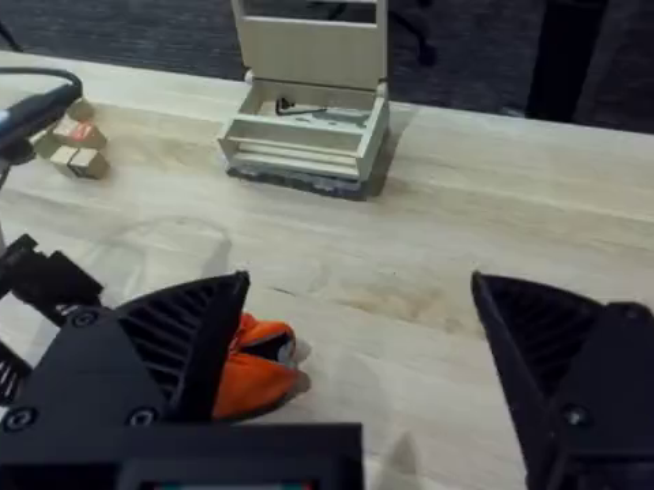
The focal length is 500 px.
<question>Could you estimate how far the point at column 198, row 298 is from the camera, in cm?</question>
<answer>From where the picture was taken, the point at column 198, row 298 is about 16.2 cm away.</answer>
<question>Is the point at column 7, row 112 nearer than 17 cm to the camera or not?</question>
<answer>no</answer>
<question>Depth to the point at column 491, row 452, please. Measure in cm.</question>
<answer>The point at column 491, row 452 is at a depth of 43.5 cm.</answer>
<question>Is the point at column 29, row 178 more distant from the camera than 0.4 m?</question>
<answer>yes</answer>
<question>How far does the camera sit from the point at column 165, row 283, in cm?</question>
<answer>The z-distance from the camera to the point at column 165, row 283 is 59.5 cm.</answer>
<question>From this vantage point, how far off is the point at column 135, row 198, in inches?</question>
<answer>The point at column 135, row 198 sits 26.7 in from the camera.</answer>
